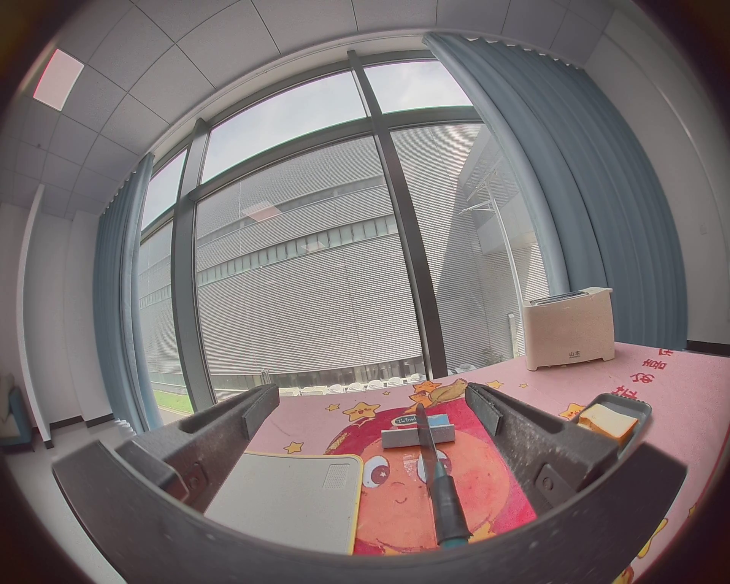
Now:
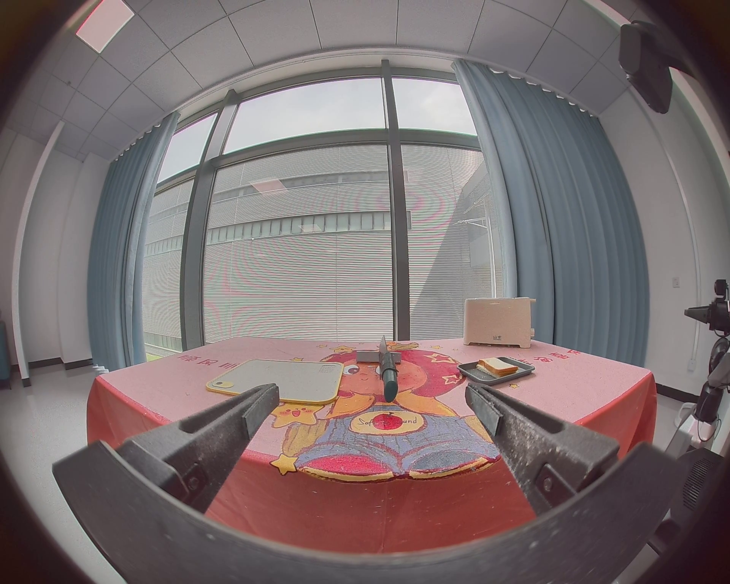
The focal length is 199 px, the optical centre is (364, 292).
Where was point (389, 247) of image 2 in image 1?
[399, 250]
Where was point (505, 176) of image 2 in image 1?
[520, 141]
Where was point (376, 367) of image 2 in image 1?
[419, 463]
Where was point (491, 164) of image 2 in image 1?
[501, 134]
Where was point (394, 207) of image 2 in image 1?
[397, 205]
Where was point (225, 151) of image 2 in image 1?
[201, 181]
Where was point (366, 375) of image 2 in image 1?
[403, 487]
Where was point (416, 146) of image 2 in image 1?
[407, 130]
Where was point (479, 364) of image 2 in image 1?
[582, 424]
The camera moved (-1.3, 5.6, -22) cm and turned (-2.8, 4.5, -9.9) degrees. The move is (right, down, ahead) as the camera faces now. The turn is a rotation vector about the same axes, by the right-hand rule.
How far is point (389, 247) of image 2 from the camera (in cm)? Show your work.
Match in image 1: (399, 250)
Lens distortion: small
Corrected for the turn = (399, 250) rotated by (2.8, -4.5, 9.9) degrees = (391, 246)
Disparity in x = 391 − 389 = 2 px, too small to triangulate
Depth ≈ 113.7 cm
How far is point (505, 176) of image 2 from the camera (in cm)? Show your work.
Match in image 1: (520, 141)
Lens distortion: too large to triangulate
Depth ≈ 87.0 cm
